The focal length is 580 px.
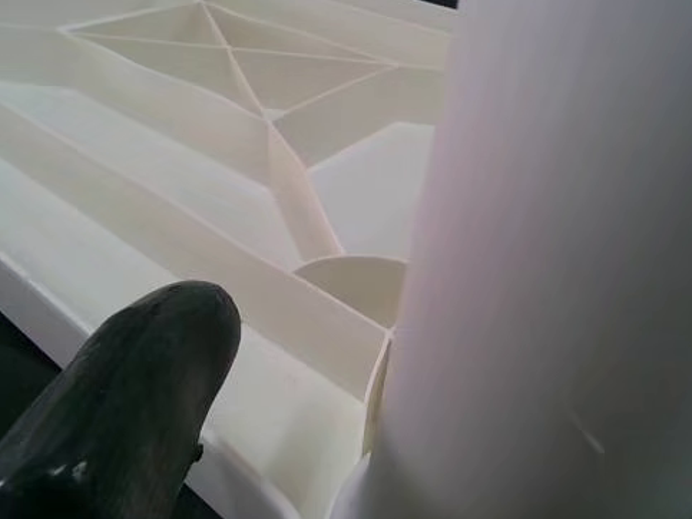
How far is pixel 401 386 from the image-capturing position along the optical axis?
6.3cm

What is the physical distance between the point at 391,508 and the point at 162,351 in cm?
3.5

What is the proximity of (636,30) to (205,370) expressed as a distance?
0.068 meters

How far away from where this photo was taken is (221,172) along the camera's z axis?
0.667ft

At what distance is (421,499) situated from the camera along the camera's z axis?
66 mm

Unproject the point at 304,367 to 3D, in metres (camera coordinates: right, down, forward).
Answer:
(-0.009, 0.025, 0.135)

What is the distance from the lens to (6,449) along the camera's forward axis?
0.070 metres

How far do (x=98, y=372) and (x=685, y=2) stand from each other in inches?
2.49

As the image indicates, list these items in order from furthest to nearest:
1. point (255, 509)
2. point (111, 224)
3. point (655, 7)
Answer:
point (111, 224)
point (255, 509)
point (655, 7)

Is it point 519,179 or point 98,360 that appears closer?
point 519,179

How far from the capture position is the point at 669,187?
3.5 cm

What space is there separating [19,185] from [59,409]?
157 millimetres

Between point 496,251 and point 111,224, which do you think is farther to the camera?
point 111,224

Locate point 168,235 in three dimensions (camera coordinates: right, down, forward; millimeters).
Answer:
(-49, -7, 160)

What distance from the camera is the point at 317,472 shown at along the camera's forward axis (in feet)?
0.357

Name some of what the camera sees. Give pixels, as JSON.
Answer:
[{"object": "leg", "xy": [611, 232]}]

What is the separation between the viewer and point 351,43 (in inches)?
11.03

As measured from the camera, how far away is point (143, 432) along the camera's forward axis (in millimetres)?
67
